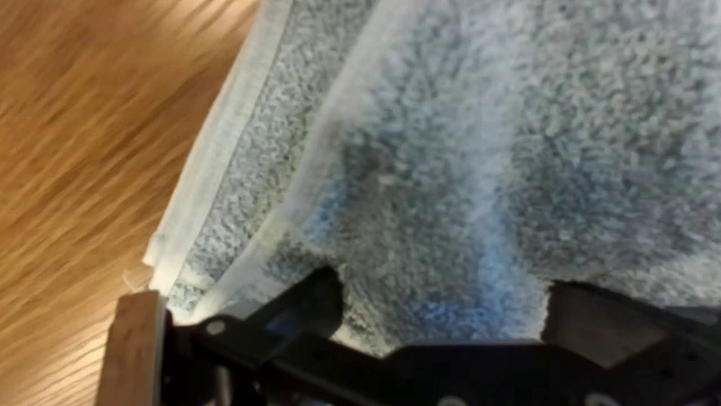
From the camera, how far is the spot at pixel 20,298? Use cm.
Somewhere near 17.2 centimeters.
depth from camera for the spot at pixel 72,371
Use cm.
Roughly 19.1 centimeters.
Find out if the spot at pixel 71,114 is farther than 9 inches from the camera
No
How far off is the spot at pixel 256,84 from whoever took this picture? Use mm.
Approximately 117 millimeters.
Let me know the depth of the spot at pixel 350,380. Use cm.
Somewhere near 7.5 centimeters.
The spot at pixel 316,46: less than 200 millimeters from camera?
Yes
